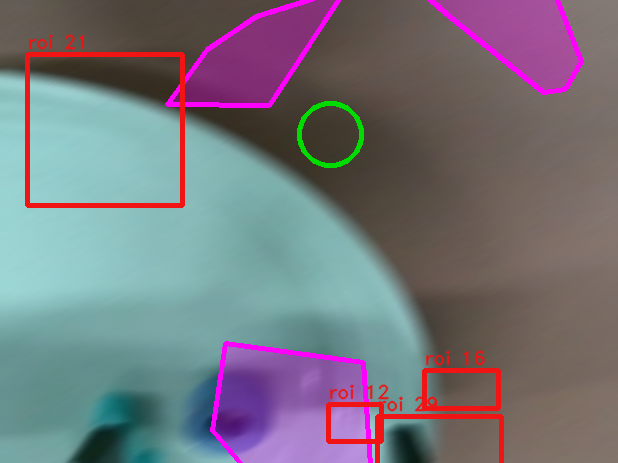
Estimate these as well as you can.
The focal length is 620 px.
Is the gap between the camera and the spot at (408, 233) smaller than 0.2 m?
yes

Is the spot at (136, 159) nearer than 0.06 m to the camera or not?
no

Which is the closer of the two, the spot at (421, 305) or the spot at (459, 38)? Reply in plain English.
From the camera's viewpoint, the closer of the spot at (421, 305) and the spot at (459, 38) is the spot at (459, 38).

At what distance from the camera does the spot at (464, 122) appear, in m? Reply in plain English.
In this image, the depth of the spot at (464, 122) is roughly 0.150 m.

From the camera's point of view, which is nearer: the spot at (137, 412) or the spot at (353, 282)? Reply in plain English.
Between the spot at (353, 282) and the spot at (137, 412), the nearer to the camera turns out to be the spot at (353, 282).

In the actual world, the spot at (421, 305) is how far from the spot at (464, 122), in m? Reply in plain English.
A straight line from the spot at (421, 305) to the spot at (464, 122) would be 0.054 m long.

